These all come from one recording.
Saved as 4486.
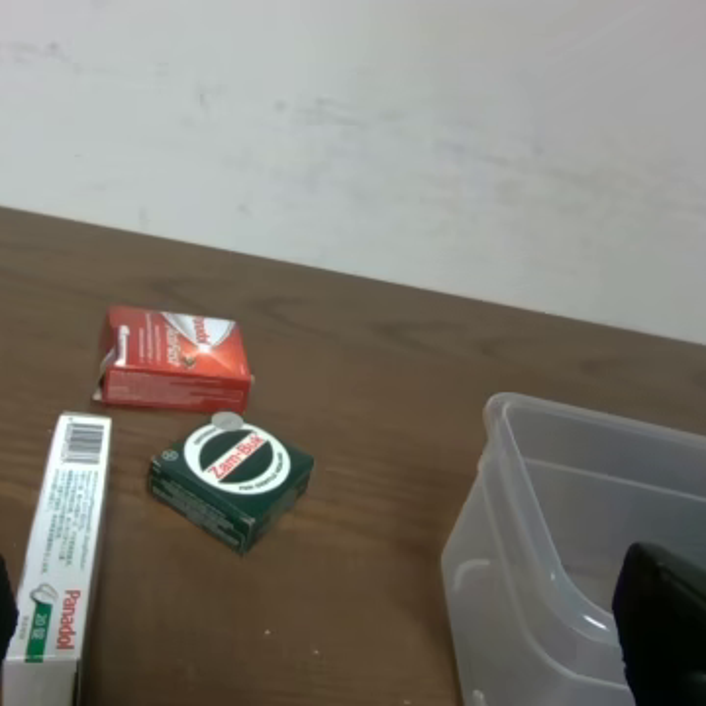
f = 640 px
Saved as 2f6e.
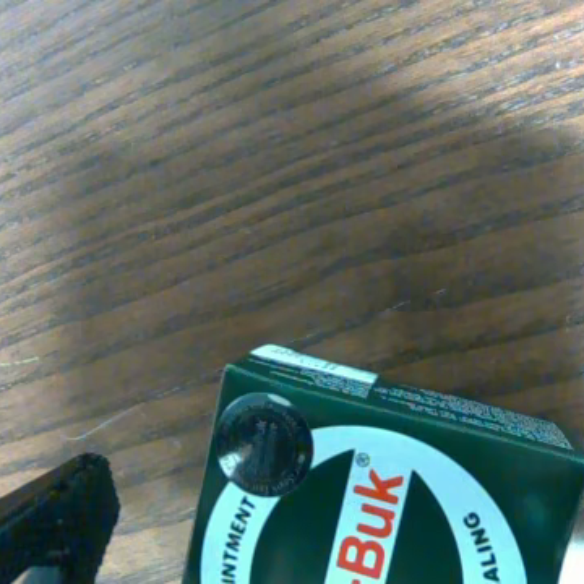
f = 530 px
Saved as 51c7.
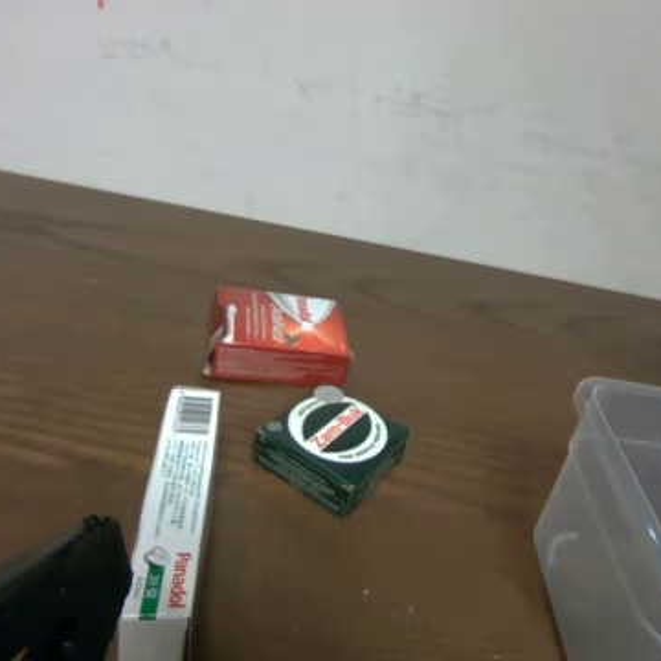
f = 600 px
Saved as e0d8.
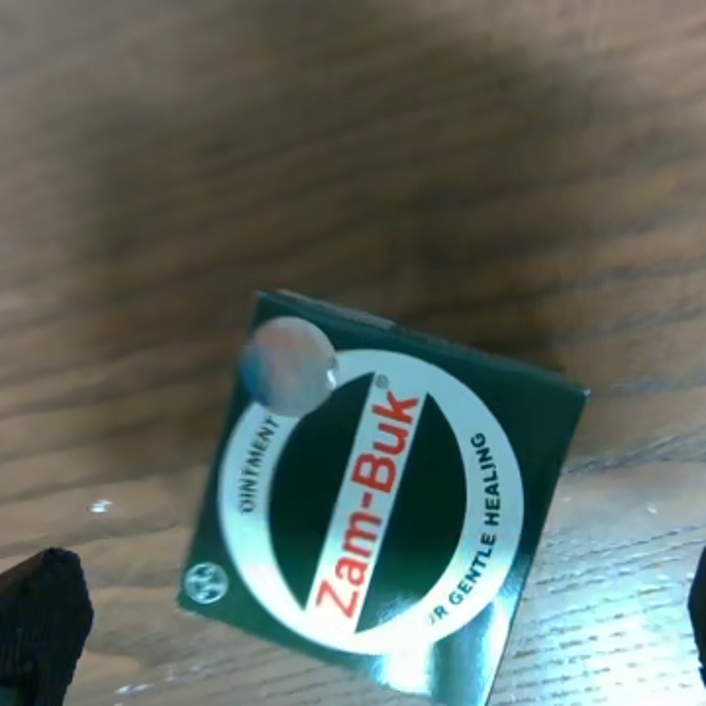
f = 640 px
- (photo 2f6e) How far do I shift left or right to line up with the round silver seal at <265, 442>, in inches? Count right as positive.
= -0.5
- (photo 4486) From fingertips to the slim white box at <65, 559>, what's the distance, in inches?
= 6.3
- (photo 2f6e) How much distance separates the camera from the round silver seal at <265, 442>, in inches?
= 3.5
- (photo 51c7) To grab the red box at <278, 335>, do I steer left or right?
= left
